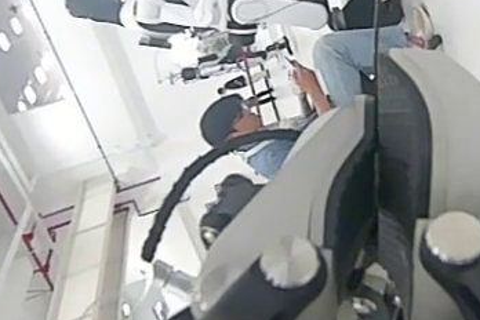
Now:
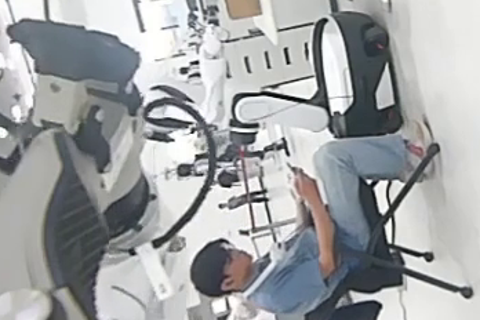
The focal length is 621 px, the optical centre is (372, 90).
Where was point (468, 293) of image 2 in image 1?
hidden
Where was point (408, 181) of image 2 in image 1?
hidden
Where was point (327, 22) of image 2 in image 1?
out of view
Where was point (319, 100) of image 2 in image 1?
out of view
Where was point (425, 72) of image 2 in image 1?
out of view
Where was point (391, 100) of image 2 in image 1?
out of view
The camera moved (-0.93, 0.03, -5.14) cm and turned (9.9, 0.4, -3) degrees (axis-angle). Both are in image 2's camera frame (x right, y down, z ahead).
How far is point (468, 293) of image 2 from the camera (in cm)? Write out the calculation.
Match in image 1: hidden, so can't triangulate
Depth by eye: about 279.0 cm
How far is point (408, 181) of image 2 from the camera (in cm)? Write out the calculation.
Match in image 1: hidden, so can't triangulate
Depth by eye: about 292.6 cm
